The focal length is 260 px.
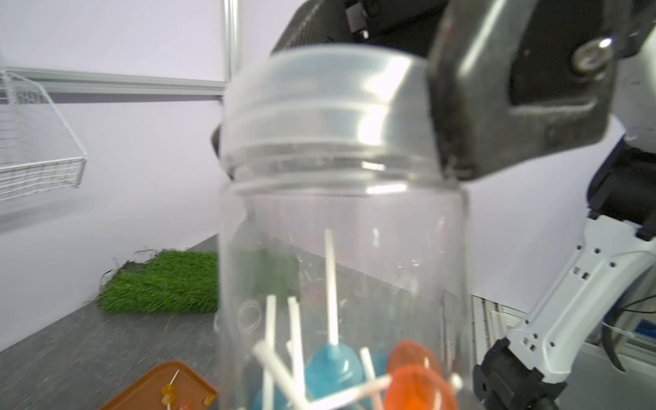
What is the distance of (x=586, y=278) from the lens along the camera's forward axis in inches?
10.89

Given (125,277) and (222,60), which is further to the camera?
(222,60)

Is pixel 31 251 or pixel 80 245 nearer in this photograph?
pixel 31 251

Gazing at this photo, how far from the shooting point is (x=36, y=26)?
414 mm

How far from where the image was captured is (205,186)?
78.4 cm

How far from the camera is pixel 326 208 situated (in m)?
0.061

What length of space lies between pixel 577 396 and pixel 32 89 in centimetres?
99.9

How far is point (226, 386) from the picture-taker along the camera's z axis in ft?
0.212

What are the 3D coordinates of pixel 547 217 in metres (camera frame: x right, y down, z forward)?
(0.495, 0.026, 0.578)

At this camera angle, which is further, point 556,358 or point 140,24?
point 140,24

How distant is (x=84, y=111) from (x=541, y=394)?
0.801m

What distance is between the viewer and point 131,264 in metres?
0.618

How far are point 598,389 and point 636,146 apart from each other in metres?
0.464

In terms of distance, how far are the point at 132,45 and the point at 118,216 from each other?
0.326 m

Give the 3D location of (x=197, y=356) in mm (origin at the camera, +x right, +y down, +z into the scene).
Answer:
(-223, 244, 455)

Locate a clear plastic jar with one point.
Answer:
[341,266]

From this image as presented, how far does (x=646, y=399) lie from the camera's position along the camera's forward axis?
45.4 centimetres

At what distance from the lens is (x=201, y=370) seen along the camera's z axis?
43.5 cm
